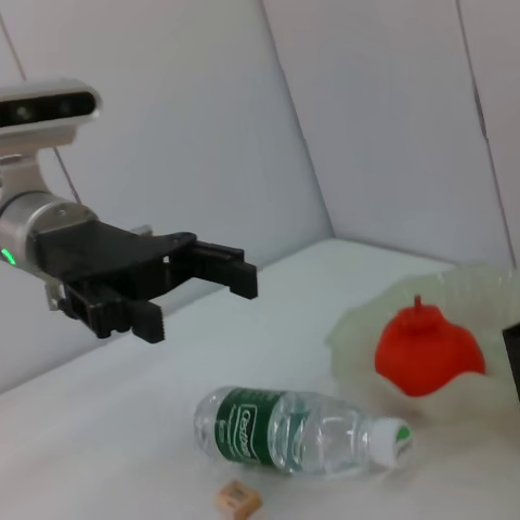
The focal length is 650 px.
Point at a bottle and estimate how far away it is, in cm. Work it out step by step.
Position in the image: (294, 432)
Edge pixels: (299, 472), (307, 393)
Size in pixels = √((307 − 299)² + (472 − 393)²) = 79 px
Actual size ≈ 5.7 cm
Distance from the camera = focal length × actual size / size in pixels = 650 × 5.7 / 79 = 46.9 cm
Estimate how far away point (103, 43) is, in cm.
85.7
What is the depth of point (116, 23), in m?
0.860
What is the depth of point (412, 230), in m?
0.846
